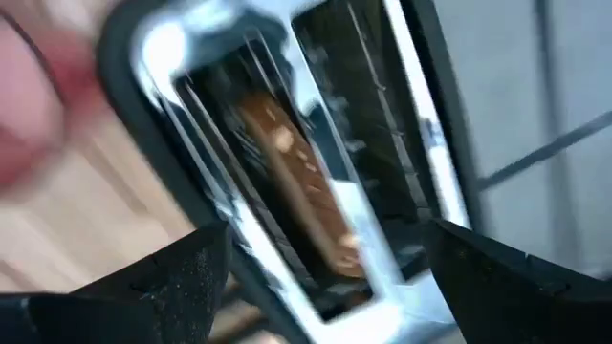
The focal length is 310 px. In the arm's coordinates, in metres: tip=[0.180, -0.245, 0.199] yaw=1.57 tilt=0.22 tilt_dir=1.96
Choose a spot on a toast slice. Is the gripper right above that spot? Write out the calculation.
Toast slice: at (297, 186)
Going straight down, the gripper lands at: (312, 195)
Error right in the image ≈ -0.006 m
Error up in the image ≈ 0.005 m
Image right, in the arm's axes = (cos(yaw), sin(yaw)) = (cos(1.57), sin(1.57)) = (0.001, 1.000)
Image up, in the arm's axes = (-sin(yaw), cos(yaw)) = (-1.000, 0.001)
Move = error right · image right + error up · image up = -0.006 · (0.001, 1.000) + 0.005 · (-1.000, 0.001) = (-0.005, -0.006) m
New position = tip + move = (0.180, -0.245) + (-0.005, -0.006) = (0.175, -0.251) m
Distance to move = √((-0.005)² + (-0.006)²) = 0.008 m
Lined up (within 0.02 m)? 0.008 < 0.02, so yes
